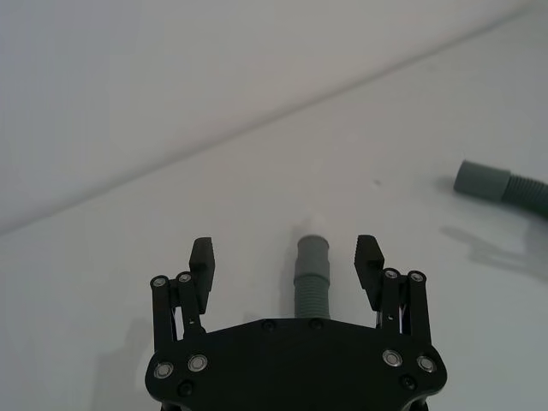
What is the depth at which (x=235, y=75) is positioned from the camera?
0.347m

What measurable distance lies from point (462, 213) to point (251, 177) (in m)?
0.199

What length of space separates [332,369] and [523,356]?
0.641ft

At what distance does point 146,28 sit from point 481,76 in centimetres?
50.9

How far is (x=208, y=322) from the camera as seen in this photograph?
22.2cm

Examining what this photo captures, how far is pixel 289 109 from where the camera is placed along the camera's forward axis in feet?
1.396

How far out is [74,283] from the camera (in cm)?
24.0

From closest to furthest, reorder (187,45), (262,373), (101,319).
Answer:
(262,373) → (101,319) → (187,45)

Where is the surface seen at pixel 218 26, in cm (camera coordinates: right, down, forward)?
(-4.9, -16.4, 30.4)

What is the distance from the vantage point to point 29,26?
0.221 metres

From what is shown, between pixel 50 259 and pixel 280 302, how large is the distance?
0.583 ft

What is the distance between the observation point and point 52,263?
25.2 centimetres

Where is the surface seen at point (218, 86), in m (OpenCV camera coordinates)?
(-0.055, -0.122, 0.340)

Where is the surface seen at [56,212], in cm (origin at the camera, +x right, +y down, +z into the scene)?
(-19.0, 0.5, 29.4)

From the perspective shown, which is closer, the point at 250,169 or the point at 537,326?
the point at 537,326

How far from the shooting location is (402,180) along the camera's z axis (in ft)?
1.107

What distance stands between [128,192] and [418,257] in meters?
0.259

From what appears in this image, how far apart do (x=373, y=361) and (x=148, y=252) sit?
0.696 feet

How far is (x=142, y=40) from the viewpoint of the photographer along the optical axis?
270 mm

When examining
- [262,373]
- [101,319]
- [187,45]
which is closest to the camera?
[262,373]

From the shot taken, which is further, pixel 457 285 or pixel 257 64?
pixel 257 64

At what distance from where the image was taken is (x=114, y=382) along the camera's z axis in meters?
0.193

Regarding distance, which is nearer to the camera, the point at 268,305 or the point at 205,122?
the point at 268,305
